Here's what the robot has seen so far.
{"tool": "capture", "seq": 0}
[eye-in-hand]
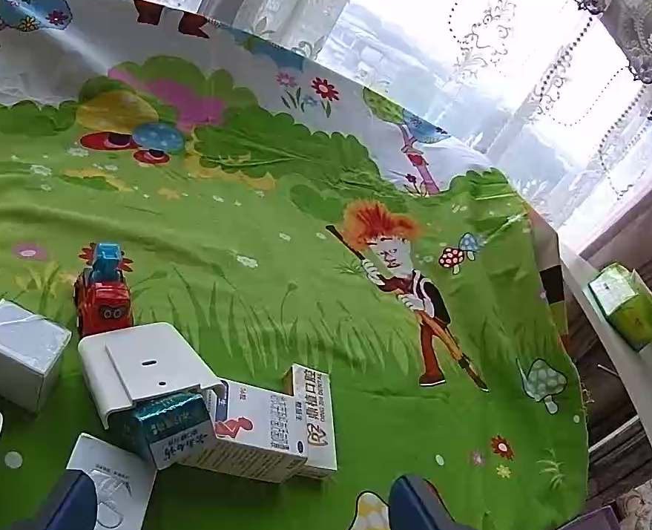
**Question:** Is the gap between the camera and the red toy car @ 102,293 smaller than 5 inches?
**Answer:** no

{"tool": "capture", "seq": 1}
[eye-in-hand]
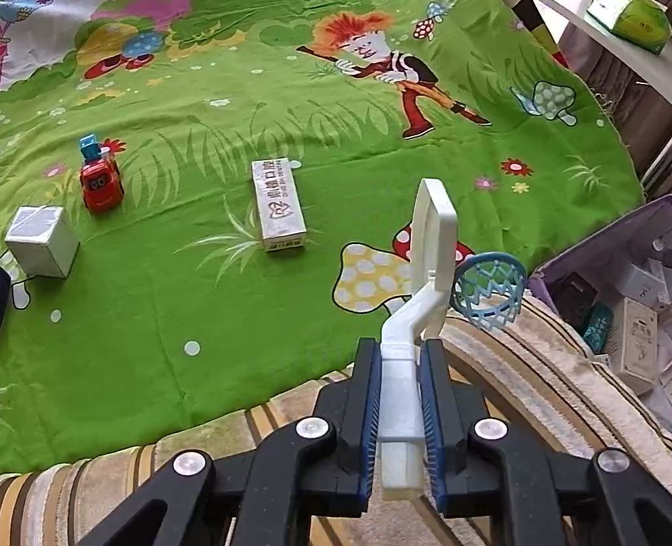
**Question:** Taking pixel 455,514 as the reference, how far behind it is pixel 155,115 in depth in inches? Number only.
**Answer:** 11.3

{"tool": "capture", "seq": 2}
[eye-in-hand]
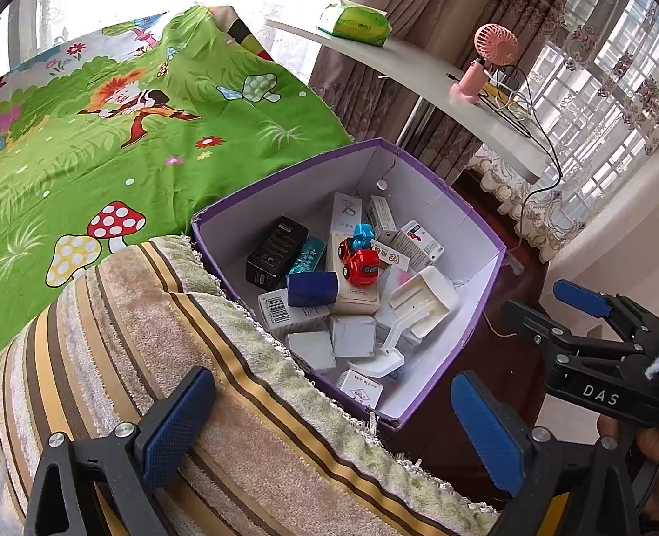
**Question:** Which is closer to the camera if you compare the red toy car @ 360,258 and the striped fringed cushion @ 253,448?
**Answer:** striped fringed cushion

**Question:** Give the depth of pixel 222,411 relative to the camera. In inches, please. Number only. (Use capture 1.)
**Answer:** 8.7

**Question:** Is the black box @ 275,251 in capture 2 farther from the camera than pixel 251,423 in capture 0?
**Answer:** yes

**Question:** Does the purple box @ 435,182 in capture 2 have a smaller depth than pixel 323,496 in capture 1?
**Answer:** no

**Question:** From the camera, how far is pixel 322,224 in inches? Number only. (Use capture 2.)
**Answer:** 16.1

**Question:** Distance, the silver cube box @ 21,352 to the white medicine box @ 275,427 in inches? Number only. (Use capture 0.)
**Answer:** 5.5

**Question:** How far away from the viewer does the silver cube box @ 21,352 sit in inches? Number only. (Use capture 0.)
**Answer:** 7.2

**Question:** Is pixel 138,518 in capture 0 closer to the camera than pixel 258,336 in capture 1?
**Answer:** yes

